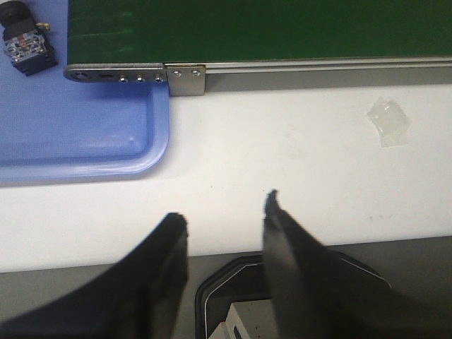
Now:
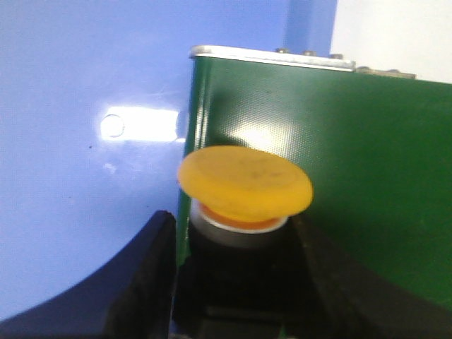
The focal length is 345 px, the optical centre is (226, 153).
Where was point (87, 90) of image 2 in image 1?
out of view
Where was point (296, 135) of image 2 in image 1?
out of view
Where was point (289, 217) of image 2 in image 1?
out of view
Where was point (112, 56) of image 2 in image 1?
out of view
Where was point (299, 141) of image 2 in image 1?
out of view
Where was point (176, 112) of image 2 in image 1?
out of view
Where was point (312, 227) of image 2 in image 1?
on the gripper
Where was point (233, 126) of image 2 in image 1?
out of view
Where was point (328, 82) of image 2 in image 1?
out of view
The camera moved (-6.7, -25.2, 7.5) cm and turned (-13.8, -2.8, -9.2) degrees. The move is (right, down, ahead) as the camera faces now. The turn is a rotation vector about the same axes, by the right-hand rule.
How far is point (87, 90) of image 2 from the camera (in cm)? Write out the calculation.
Match in image 1: out of view, so can't triangulate
Estimated depth ≈ 23.1 cm
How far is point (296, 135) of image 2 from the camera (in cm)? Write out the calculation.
Match in image 1: out of view, so can't triangulate
Estimated depth ≈ 17.4 cm
